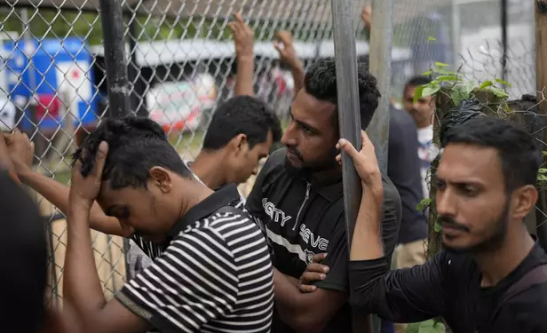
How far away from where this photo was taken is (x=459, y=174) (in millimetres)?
1995

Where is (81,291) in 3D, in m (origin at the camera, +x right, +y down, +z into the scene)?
(-0.59, 0.38, 1.98)

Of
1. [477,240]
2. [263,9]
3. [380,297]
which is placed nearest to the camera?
[477,240]

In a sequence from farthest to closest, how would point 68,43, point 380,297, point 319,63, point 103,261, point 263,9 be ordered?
point 68,43
point 263,9
point 103,261
point 319,63
point 380,297

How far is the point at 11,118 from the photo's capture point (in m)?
9.66

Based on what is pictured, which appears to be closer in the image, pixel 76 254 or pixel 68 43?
pixel 76 254

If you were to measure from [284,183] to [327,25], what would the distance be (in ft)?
11.4

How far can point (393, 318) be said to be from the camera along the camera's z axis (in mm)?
2307

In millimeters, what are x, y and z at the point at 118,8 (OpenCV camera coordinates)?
(-686, -700, 2883)

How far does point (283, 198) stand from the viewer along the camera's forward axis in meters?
2.79

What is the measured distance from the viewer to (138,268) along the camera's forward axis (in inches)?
116

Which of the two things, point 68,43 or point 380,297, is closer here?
point 380,297

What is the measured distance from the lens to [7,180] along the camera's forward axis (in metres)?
1.18

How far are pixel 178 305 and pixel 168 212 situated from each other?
0.34m

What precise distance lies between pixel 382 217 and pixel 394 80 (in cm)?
614

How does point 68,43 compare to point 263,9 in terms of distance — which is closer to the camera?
point 263,9

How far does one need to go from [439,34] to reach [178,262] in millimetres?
7170

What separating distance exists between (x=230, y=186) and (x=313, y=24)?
12.3 ft

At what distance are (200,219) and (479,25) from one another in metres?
7.61

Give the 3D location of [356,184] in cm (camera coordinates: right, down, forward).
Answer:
(30, 6, 236)

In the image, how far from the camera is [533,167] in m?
2.02

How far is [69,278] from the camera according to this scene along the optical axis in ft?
6.62

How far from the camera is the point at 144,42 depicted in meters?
12.0
